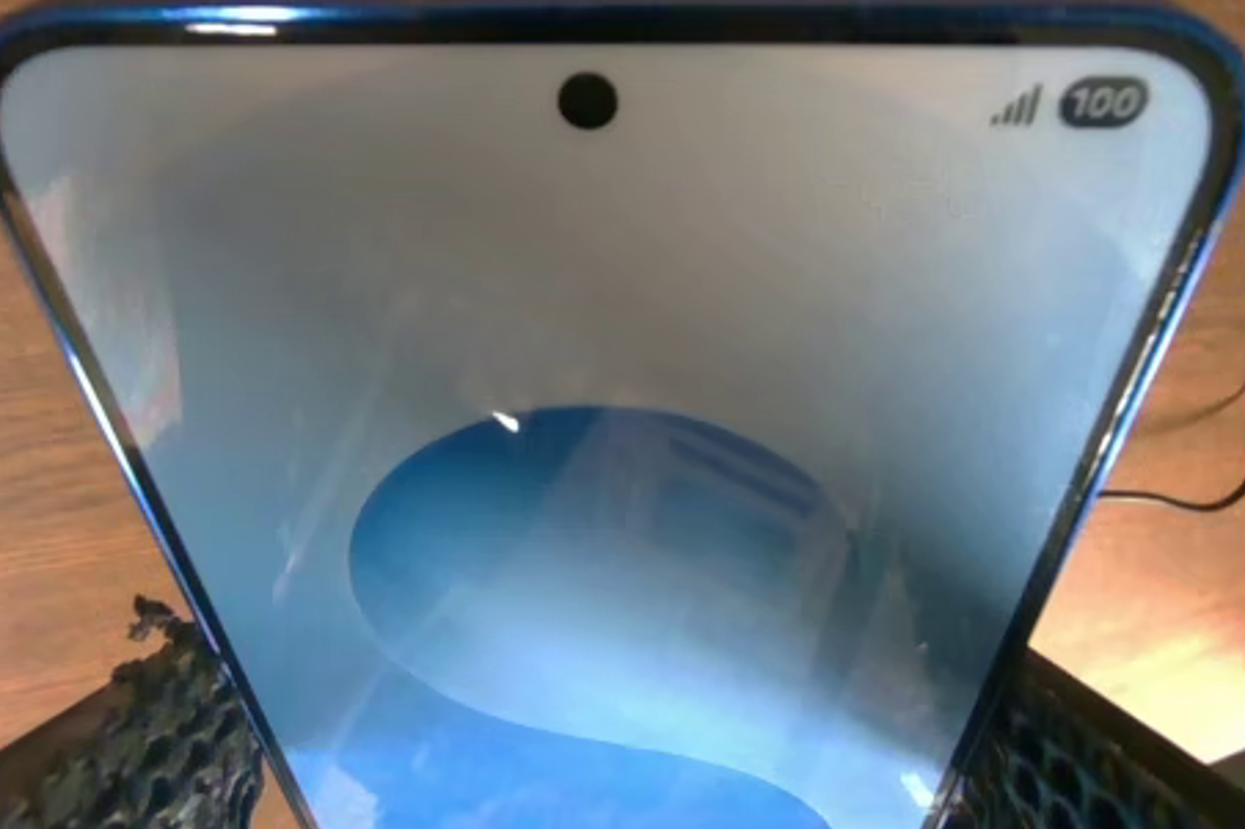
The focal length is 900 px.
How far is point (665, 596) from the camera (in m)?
0.079
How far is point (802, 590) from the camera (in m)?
0.078
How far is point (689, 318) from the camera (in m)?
0.064
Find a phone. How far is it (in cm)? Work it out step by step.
Location: (615, 296)
Edges: (97, 417), (1130, 417)
Apparent size = 1130 - 97 = 1033 px
Physical size ~ 7.9 cm
Distance = focal length * physical size / apparent size = 900 * 7.9 / 1033 = 6.9 cm
